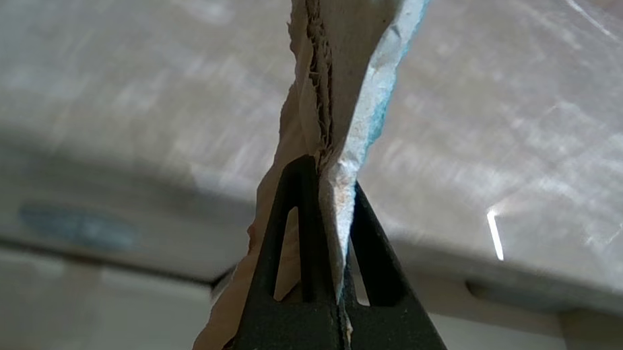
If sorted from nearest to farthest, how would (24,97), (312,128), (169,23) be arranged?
(312,128) < (24,97) < (169,23)

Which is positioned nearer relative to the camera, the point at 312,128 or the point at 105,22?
the point at 312,128

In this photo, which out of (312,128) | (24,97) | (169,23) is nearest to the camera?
(312,128)

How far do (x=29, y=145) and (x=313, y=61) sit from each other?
0.166m

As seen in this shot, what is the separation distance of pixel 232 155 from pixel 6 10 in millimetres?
160

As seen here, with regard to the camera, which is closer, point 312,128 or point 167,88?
point 312,128

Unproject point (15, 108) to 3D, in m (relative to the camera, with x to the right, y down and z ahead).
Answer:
(-0.153, -0.035, 0.214)

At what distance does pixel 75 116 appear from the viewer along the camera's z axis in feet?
0.750

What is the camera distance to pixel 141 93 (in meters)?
0.259

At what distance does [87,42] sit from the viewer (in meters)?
0.263

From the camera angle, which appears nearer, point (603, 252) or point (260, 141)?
point (260, 141)

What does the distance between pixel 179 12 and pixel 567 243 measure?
372 millimetres

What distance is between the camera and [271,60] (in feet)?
1.118

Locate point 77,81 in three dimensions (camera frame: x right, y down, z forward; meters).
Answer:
(-0.135, -0.055, 0.243)

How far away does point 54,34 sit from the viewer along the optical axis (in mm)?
255

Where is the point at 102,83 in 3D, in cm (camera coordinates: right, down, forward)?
(-12.4, -5.4, 25.0)

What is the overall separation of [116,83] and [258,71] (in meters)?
0.107

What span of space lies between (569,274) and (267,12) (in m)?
0.331

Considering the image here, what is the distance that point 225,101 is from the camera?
11.43 inches

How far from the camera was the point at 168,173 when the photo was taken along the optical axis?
0.236m

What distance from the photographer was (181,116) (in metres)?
0.264

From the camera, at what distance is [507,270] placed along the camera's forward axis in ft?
1.096

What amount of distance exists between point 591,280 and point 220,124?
327mm
